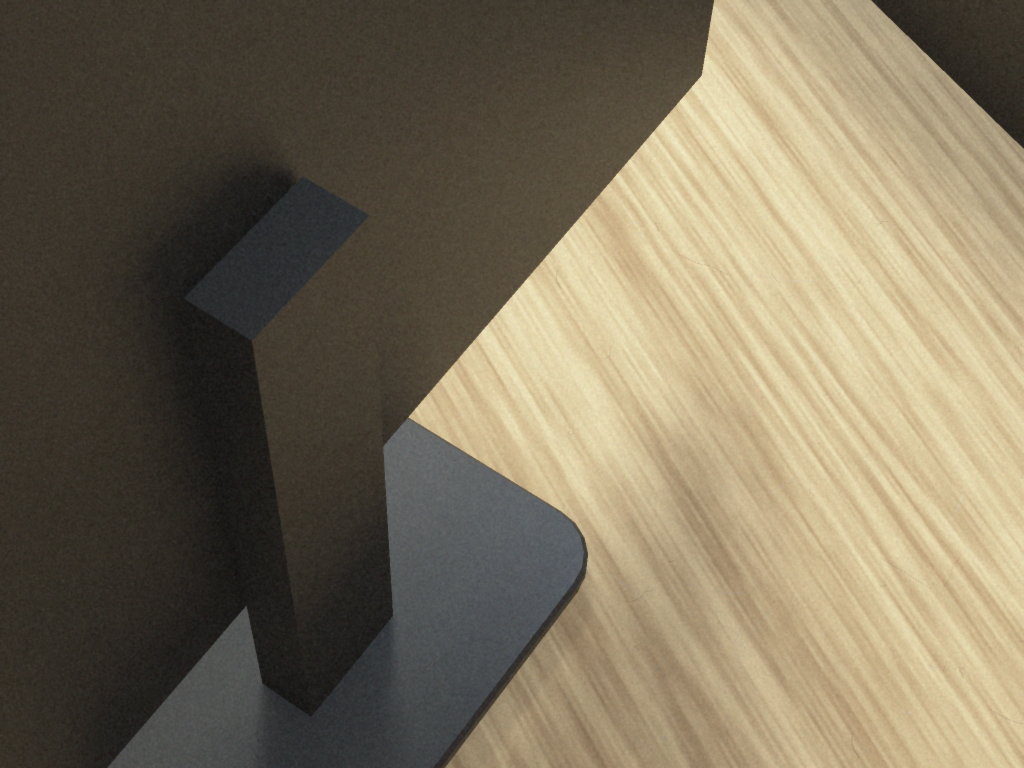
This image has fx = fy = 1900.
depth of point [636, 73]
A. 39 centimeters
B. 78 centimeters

B. 78 centimeters

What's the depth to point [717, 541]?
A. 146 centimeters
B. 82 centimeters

B. 82 centimeters

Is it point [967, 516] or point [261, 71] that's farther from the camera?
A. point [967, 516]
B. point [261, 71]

A. point [967, 516]

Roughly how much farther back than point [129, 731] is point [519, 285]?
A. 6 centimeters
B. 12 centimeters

B. 12 centimeters

